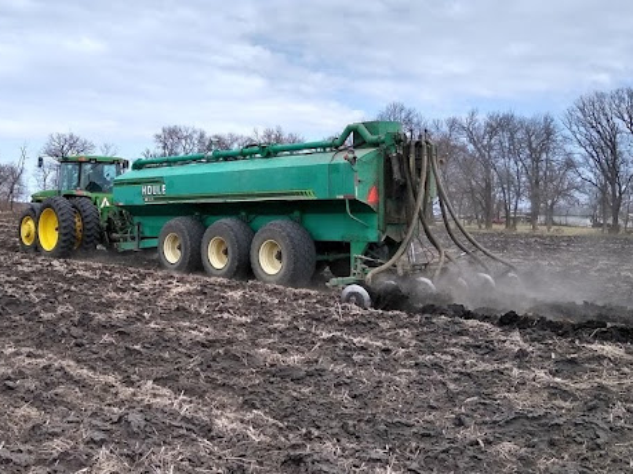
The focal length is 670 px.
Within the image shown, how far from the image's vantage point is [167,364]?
16.2 ft

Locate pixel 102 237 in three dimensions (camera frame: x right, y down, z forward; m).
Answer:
(-4.21, 0.01, 13.19)

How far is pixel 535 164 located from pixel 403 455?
201ft

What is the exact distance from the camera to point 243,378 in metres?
4.65

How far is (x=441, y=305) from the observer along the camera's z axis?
24.6ft

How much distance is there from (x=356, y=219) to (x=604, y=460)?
558 centimetres

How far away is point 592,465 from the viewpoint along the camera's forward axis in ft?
10.9

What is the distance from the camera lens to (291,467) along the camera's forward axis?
3211mm

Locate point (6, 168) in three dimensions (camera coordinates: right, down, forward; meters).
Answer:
(-30.59, -6.73, 65.74)

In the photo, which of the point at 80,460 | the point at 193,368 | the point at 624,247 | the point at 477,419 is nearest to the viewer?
the point at 80,460

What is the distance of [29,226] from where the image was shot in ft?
45.8

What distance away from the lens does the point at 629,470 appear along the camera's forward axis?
3260 mm

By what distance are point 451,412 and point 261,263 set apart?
18.8 ft

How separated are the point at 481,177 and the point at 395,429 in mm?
57437

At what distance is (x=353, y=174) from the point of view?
8476 mm

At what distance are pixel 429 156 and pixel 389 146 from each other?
53cm

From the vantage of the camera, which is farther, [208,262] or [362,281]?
[208,262]

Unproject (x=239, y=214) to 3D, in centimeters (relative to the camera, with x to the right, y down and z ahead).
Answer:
(-120, -35, 1042)

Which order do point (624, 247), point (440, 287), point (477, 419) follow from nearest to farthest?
point (477, 419) < point (440, 287) < point (624, 247)

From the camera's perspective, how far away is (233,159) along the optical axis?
10.5 meters

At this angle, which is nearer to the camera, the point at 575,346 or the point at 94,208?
the point at 575,346

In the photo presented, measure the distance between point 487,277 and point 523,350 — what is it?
3395 mm

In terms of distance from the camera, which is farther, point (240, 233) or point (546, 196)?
point (546, 196)
